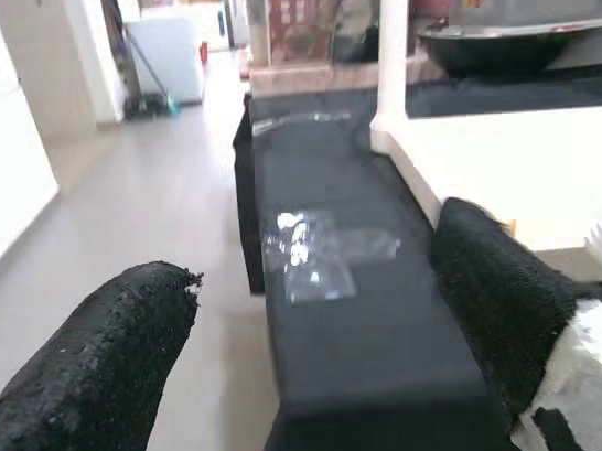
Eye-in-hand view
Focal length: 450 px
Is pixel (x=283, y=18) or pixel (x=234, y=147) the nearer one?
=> pixel (x=234, y=147)
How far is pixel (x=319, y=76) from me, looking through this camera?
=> approximately 130.5 centimetres
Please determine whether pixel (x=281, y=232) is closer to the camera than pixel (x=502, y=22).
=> yes
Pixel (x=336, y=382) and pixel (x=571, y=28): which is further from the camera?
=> pixel (x=571, y=28)
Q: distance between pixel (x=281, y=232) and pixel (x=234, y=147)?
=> approximately 62.6 centimetres
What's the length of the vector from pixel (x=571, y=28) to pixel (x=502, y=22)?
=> approximately 13.2 centimetres
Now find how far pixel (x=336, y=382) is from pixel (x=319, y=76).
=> approximately 115.5 centimetres
